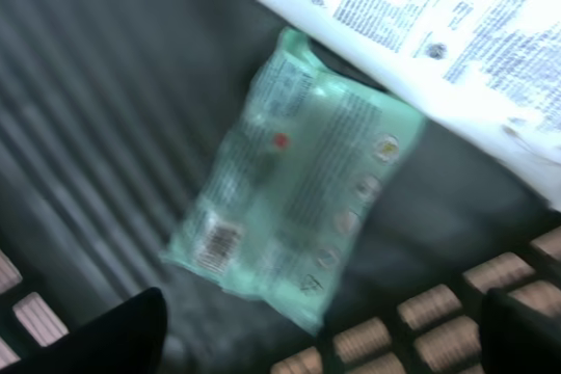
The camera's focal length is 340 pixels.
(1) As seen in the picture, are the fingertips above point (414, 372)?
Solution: Yes.
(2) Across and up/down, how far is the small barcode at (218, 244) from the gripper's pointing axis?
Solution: Left 50 mm, down 30 mm.
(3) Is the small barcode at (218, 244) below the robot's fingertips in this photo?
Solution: No.
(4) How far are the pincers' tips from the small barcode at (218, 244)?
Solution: 93 mm.
